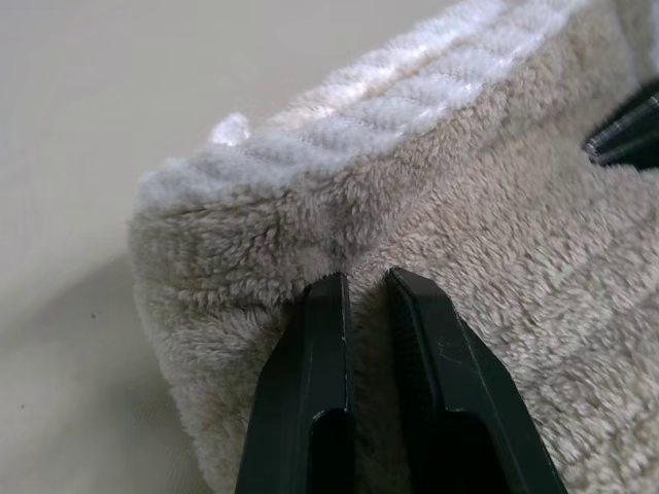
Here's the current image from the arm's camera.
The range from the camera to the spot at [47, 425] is 96mm.
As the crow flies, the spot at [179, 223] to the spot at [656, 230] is 123mm.
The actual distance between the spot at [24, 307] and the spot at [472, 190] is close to 129mm.
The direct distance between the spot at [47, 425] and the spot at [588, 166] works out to 157mm.
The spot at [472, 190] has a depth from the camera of 106mm.
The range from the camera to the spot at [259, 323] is 81mm.
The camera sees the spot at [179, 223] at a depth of 73mm.
